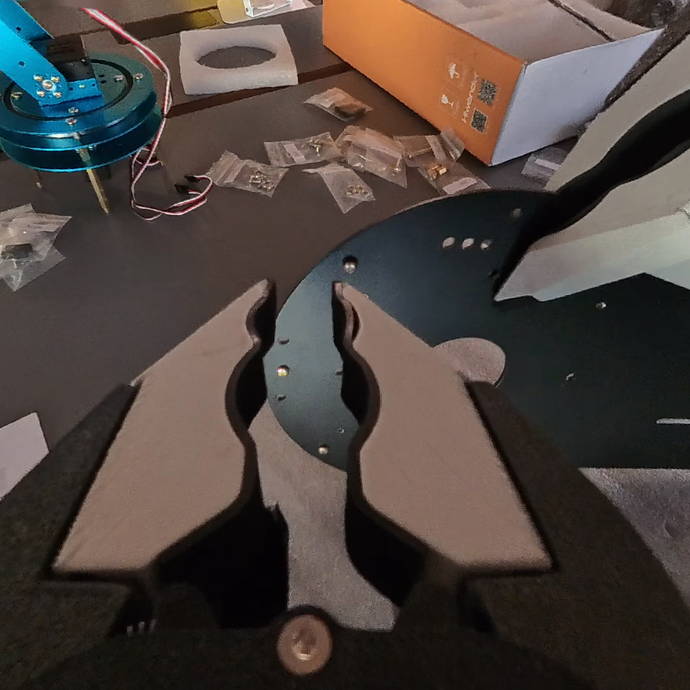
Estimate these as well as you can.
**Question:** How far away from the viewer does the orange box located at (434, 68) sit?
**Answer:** 42.8 cm

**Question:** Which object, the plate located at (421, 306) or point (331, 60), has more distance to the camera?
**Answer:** point (331, 60)

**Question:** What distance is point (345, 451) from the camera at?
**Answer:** 23.1 cm

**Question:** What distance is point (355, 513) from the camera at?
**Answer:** 7.4 cm

